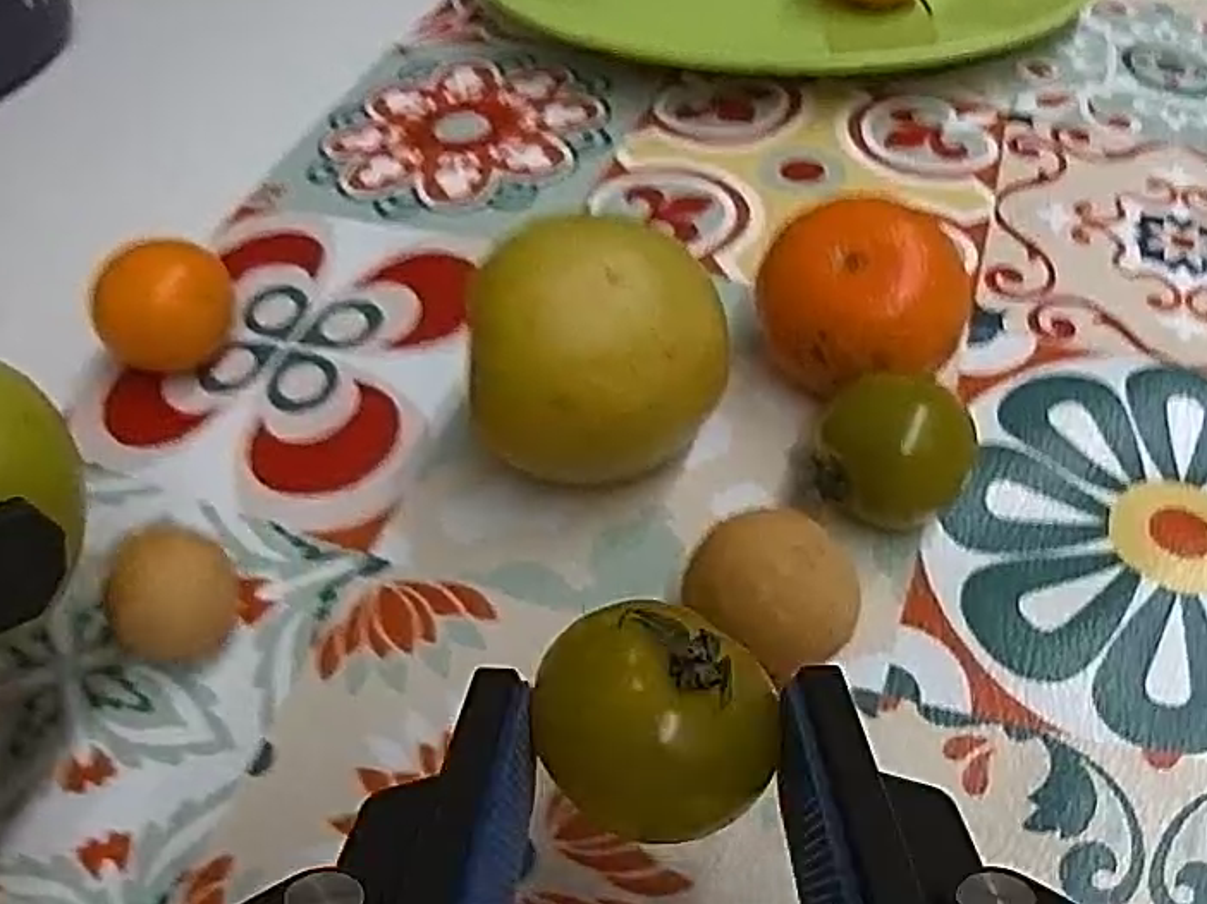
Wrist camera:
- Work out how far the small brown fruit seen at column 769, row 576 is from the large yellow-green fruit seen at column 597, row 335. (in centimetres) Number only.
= 4.8
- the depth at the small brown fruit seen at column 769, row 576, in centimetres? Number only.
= 16.2
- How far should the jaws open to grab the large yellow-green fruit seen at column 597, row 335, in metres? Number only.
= 0.044
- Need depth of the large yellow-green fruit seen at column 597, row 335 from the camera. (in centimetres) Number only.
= 17.4
